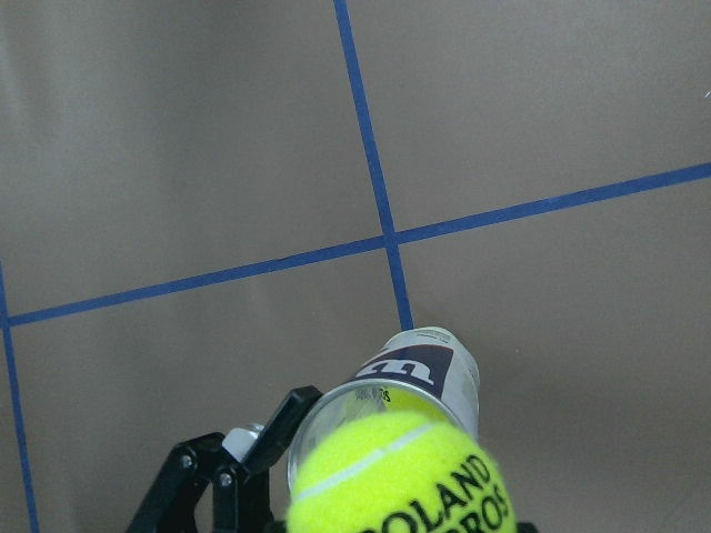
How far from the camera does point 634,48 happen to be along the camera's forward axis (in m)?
0.368

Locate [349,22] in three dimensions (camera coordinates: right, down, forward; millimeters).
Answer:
(-5, -200, 422)

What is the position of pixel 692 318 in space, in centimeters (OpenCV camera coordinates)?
(23.5, 3.7, 35.6)

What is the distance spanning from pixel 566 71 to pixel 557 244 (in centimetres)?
12.9

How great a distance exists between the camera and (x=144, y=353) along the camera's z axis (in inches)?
18.50

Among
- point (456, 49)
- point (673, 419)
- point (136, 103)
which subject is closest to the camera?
point (673, 419)

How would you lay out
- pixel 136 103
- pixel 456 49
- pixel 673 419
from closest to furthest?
pixel 673 419
pixel 456 49
pixel 136 103

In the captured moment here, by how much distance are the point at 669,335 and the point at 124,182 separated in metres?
0.468

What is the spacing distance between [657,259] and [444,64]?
21.3 centimetres

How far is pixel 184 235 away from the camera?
0.460m

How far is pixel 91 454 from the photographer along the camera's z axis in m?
0.484

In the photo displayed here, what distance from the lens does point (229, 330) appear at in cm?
44.8

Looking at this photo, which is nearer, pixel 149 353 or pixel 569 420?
pixel 569 420

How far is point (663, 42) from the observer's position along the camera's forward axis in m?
0.363

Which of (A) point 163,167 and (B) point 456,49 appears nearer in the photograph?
(B) point 456,49

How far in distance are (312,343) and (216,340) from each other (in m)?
0.090

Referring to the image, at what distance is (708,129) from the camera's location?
0.355 m

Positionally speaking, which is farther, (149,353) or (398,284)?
(149,353)

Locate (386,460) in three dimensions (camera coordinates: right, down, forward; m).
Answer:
(0.007, 0.045, 0.119)

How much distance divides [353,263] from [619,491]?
0.843ft

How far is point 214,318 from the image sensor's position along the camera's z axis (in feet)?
1.483

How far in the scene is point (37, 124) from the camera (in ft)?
1.650

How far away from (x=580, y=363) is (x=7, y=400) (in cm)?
53.4
